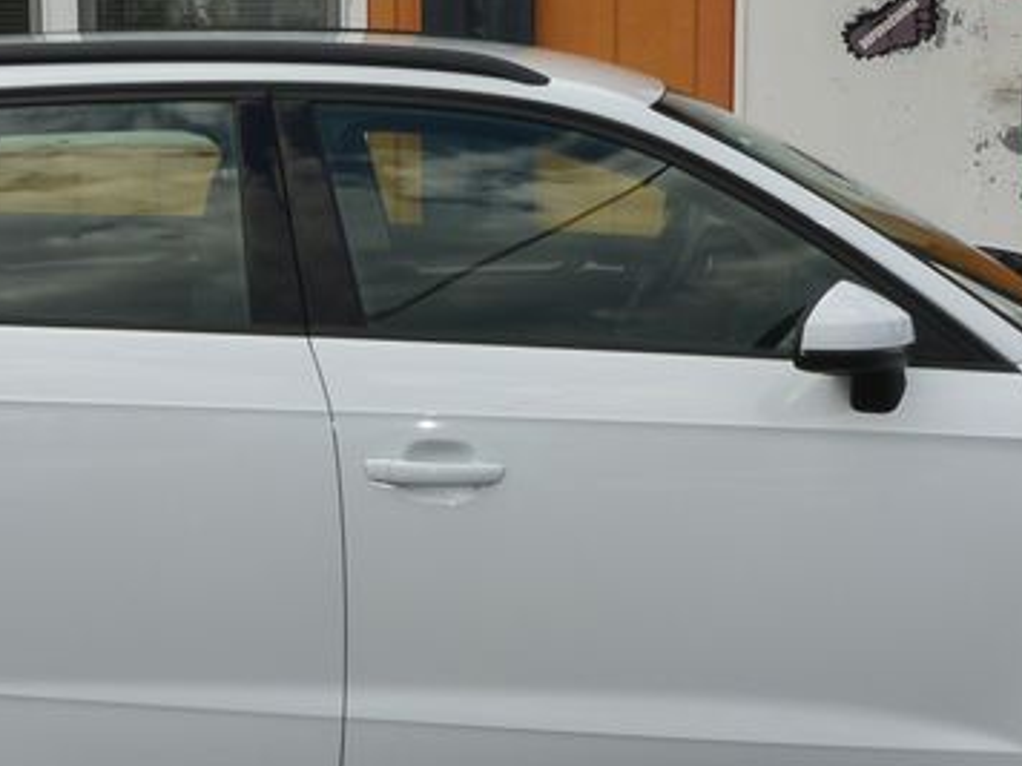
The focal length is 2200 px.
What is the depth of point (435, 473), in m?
3.252
